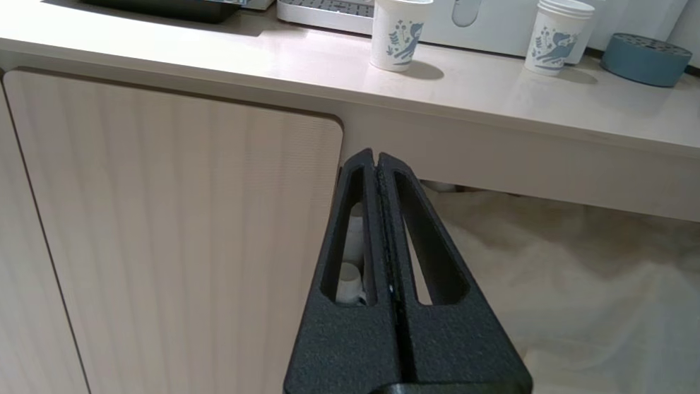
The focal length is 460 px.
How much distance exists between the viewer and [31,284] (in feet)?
2.325

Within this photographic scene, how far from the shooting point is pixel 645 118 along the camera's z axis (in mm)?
598

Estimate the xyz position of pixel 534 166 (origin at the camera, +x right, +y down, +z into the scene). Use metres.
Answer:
(0.223, -0.038, 0.567)

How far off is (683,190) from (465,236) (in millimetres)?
338

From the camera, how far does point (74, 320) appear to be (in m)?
0.758

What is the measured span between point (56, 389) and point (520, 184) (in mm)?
919

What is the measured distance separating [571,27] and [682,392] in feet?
2.240

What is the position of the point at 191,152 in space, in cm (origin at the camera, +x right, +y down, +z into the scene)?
(-19.5, -5.4, 56.1)

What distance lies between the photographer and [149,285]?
2.297 ft

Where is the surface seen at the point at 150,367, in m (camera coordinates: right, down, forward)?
(-0.358, 0.305, 0.823)

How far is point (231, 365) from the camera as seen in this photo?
80.8cm

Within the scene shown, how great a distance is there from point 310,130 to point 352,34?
24.3 centimetres

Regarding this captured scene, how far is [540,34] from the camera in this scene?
0.665m

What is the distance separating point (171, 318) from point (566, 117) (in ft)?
2.116

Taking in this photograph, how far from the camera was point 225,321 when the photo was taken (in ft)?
2.437

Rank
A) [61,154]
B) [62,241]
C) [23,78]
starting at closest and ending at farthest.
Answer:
[23,78] < [61,154] < [62,241]

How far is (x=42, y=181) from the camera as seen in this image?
0.594m

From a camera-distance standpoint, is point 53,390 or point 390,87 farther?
point 53,390

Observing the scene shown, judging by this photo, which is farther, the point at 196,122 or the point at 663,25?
the point at 663,25

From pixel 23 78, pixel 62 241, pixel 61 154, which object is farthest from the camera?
pixel 62 241

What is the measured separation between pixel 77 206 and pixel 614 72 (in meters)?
0.838

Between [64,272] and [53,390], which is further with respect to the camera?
[53,390]

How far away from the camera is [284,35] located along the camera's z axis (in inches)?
25.44
